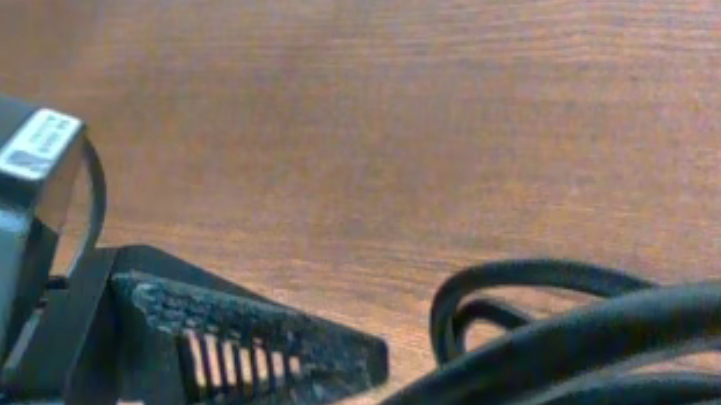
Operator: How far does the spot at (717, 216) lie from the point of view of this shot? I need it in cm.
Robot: ~39.2cm
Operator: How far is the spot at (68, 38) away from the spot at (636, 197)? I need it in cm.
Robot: ~58.5cm
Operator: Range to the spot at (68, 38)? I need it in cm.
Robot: ~75.5cm
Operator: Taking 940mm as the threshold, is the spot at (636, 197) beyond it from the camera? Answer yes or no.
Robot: No
